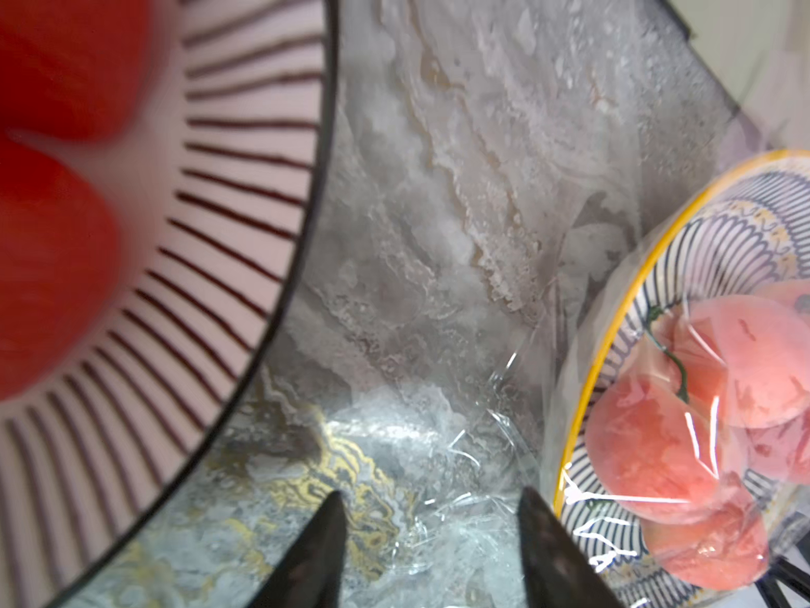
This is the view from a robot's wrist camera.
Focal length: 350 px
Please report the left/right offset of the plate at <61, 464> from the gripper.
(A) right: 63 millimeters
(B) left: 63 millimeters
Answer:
B
